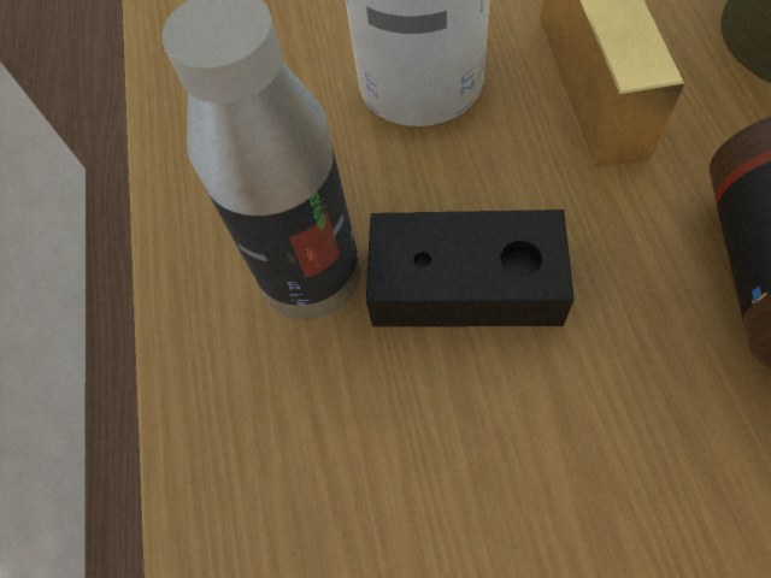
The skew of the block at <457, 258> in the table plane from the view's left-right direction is 2 deg.
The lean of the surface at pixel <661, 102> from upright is 0 deg.
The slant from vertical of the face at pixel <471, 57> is 0 deg.
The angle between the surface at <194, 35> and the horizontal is 0 deg.
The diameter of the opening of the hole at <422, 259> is 0.7cm.
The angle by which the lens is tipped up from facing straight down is 28 deg.
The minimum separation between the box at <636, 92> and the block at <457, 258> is 4.6cm.
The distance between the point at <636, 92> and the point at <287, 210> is 15.7cm.
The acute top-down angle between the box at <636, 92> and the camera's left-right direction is 82 deg.
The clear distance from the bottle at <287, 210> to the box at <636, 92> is 12.2cm.
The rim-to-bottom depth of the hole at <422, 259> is 0.5cm.
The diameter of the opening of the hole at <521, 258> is 1.7cm.
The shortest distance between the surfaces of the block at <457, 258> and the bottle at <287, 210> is 0.6cm.
